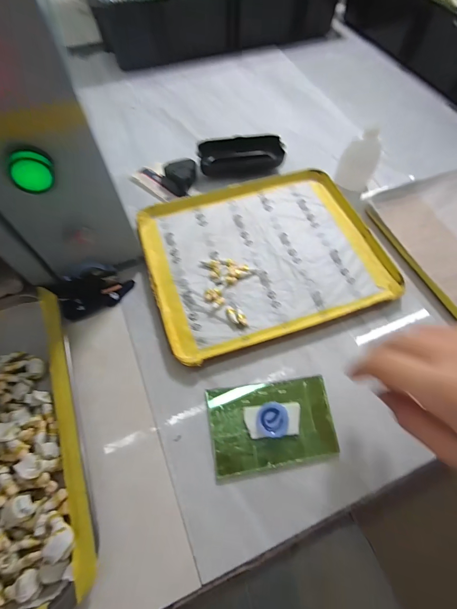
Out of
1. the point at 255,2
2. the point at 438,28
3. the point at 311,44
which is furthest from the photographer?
the point at 311,44

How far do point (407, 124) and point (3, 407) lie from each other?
59.6 centimetres

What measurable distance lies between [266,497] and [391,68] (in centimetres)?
67.0

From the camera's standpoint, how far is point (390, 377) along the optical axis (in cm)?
17.8

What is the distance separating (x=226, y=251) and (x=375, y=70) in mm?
463

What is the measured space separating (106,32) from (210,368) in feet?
1.819

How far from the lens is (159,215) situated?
0.352 m

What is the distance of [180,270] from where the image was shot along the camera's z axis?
0.323 meters

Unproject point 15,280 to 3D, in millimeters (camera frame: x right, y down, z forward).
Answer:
(-205, -23, 286)

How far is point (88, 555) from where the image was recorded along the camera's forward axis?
0.199 m

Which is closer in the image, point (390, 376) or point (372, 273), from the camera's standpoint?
point (390, 376)

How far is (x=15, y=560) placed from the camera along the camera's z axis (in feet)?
0.655

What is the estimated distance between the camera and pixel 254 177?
0.398 metres

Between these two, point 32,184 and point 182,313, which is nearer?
point 32,184

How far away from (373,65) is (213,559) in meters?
0.723

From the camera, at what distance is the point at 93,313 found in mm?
302

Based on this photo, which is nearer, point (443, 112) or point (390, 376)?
point (390, 376)

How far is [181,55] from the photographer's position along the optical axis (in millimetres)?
519

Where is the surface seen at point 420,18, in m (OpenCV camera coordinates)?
(0.301, -0.448, 0.464)

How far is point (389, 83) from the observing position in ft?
1.602

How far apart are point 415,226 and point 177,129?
353 millimetres

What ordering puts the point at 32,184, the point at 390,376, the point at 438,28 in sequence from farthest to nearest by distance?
the point at 438,28 → the point at 32,184 → the point at 390,376

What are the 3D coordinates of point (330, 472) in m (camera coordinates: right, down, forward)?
(0.080, 0.133, 0.235)
